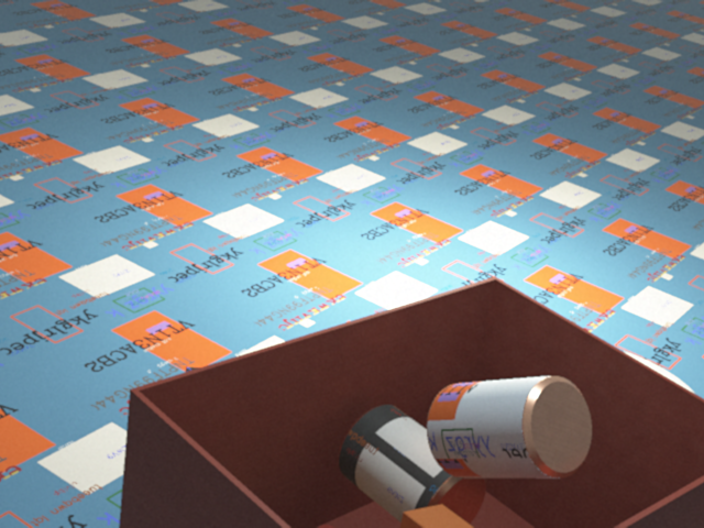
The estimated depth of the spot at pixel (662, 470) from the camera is 101 cm.
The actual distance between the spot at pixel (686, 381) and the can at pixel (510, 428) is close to 66 cm.
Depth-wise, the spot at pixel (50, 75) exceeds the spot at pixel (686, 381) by 63 cm.
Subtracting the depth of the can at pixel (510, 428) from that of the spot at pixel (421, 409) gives 27 cm.
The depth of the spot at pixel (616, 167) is 208 cm.
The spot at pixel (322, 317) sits 144 cm from the camera.
